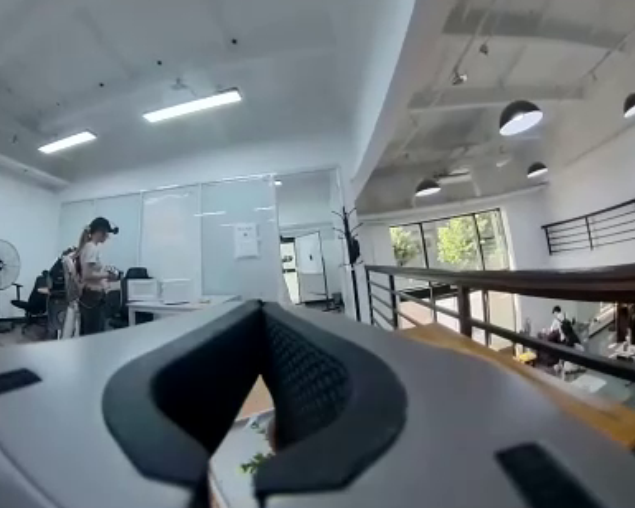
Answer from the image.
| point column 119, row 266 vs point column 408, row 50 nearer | Point column 408, row 50. |
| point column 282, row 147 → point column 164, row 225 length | 222 centimeters. |
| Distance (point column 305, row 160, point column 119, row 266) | 349 centimeters. |
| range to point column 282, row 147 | 343 centimeters. |
